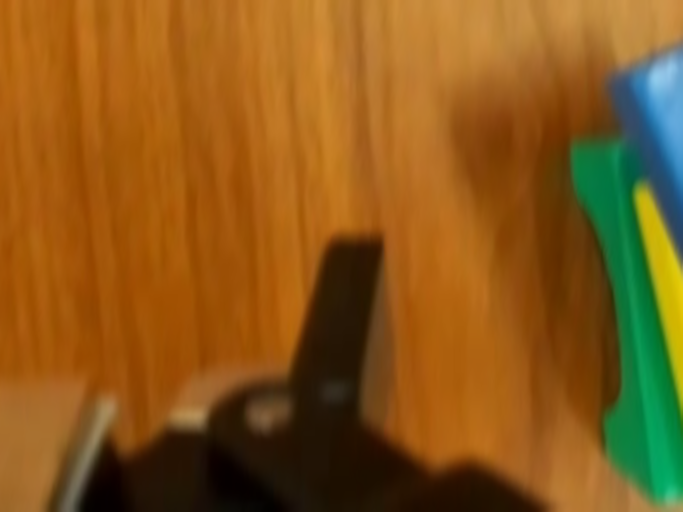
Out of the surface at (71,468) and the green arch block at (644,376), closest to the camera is the surface at (71,468).
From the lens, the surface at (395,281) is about 235 mm away.
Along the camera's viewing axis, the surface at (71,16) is 228 mm out.
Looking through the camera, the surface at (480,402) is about 238 mm away.
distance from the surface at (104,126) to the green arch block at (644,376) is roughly 104 mm
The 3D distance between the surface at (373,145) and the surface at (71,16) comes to 57 mm.
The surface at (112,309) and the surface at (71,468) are 124 mm apart.
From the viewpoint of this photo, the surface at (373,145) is 233 mm away.
